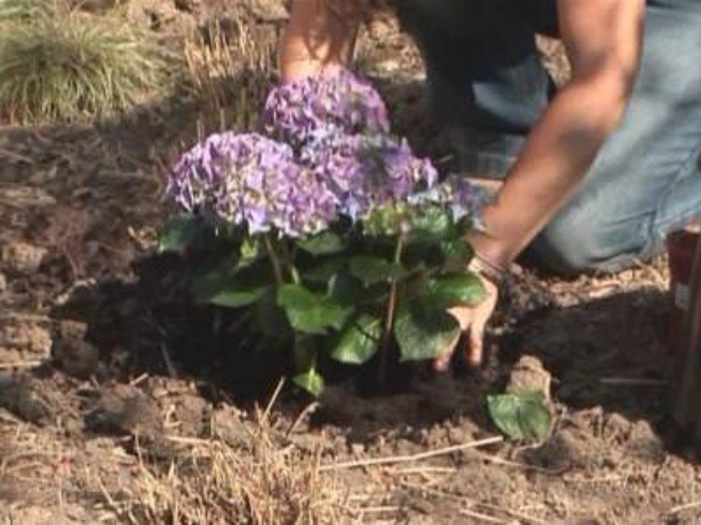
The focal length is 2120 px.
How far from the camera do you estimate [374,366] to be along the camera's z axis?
3695 millimetres

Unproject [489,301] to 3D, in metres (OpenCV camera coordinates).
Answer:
(0.24, 0.07, 3.64)

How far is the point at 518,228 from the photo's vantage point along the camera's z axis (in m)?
3.65

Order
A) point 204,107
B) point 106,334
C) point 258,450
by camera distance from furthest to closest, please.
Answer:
point 204,107, point 106,334, point 258,450

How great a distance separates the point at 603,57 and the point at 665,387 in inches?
23.2

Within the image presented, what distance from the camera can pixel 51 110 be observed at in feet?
16.6

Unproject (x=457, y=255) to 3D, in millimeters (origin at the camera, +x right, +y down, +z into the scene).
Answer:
(176, -11, 3492)

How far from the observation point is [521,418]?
352cm

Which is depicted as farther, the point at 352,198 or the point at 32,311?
the point at 32,311

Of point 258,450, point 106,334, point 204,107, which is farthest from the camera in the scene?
point 204,107

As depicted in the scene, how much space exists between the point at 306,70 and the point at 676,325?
2.65 feet

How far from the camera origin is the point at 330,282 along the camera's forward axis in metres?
3.50

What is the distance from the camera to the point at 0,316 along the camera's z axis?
3.98 m

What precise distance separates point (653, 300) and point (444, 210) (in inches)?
25.6

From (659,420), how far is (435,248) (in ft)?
1.59

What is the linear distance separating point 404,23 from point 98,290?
0.87m

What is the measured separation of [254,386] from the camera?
370 centimetres

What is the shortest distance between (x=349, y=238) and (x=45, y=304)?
800 millimetres

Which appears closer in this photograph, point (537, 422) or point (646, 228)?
point (537, 422)

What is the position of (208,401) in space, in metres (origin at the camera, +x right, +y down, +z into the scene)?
(-0.24, 0.24, 3.65)

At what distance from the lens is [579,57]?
3545 mm

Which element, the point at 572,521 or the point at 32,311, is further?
the point at 32,311

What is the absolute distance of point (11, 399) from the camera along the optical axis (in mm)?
3654
